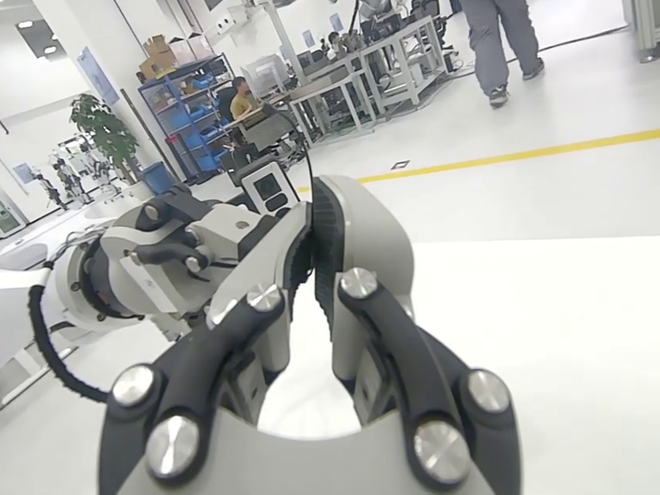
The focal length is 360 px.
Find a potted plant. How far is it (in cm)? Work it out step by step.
Position in the image: (92, 116)
Edges: (76, 98), (140, 169)
Apparent size = sqrt((140 - 76)**2 + (169 - 98)**2) = 96 px
True size ~ 127.3 cm
Depth = focal length * true size / apparent size = 360 * 127.3 / 96 = 477.4 cm
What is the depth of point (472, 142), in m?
2.418
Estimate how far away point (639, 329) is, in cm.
28.2
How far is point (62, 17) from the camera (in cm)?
431.8
